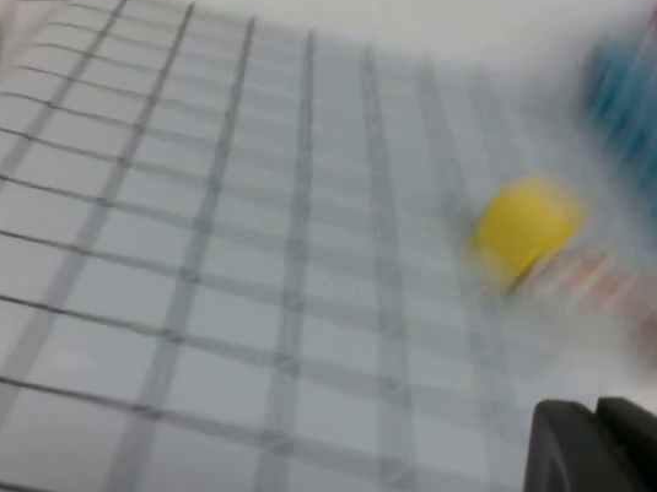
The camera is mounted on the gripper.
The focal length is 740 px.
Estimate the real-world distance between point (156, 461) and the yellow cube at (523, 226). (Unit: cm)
Measured point to point, point (156, 461) and the yellow cube at (523, 226) are 23.8 centimeters apart.
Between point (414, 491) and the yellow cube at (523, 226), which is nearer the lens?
Of the yellow cube at (523, 226) and point (414, 491), the lower depth value goes to point (414, 491).
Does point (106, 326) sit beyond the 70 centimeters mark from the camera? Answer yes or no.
no
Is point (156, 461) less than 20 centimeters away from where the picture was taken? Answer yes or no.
no
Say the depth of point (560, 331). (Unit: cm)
Along the camera's viewing axis, point (560, 331) is 36.0 centimeters out.
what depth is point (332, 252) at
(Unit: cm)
Relative to the camera, point (332, 252) sits at a depth of 37.1 centimeters.
